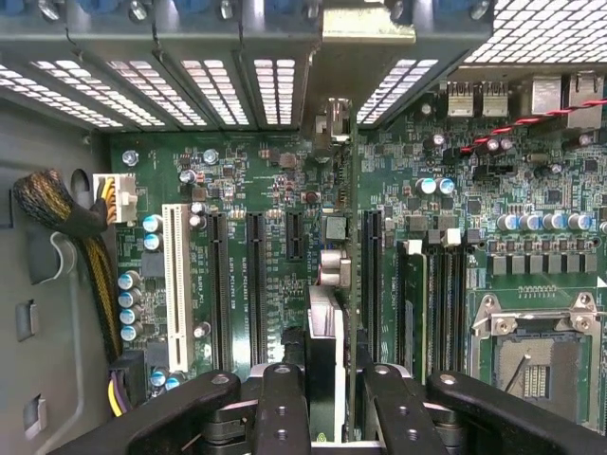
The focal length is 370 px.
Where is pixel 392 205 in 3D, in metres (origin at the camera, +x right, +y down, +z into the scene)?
(0.049, -0.015, 0.202)

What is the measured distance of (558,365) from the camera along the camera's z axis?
0.210 metres

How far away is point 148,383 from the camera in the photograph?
19.8cm

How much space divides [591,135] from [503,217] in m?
0.069

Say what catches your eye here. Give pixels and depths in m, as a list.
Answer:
- gpu [327,350]: 0.121 m
- processor socket [536,364]: 0.209 m
- green motherboard [237,172]: 0.198 m

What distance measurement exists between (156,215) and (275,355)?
9.9cm

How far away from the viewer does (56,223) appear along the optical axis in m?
0.131

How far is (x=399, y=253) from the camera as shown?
7.94 inches

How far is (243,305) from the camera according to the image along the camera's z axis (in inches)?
7.94

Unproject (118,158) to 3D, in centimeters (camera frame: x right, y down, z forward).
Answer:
(-9.6, -3.8, 19.4)

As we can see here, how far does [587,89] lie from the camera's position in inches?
6.84

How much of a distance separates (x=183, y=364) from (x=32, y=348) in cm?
6.7

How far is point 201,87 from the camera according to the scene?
0.125 meters

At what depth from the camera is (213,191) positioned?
196mm

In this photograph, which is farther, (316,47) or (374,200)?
(374,200)

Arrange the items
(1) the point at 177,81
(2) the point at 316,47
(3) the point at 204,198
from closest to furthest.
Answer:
(2) the point at 316,47 < (1) the point at 177,81 < (3) the point at 204,198

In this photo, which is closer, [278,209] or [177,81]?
[177,81]

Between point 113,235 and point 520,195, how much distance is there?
220 millimetres
